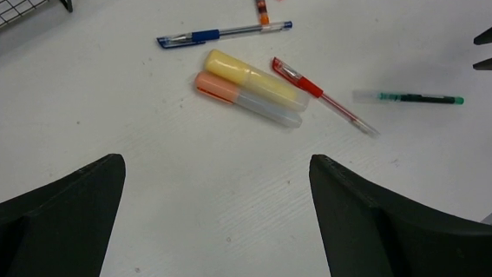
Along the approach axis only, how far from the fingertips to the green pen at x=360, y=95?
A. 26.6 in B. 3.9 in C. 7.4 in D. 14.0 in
C
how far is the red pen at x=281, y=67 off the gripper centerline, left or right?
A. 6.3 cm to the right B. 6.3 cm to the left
A
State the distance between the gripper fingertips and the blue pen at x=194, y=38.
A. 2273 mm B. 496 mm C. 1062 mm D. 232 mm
D
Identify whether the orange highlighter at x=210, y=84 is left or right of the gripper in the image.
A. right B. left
B
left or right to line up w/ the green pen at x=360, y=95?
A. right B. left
A
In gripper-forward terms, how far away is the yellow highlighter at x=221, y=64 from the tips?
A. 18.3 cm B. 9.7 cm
A
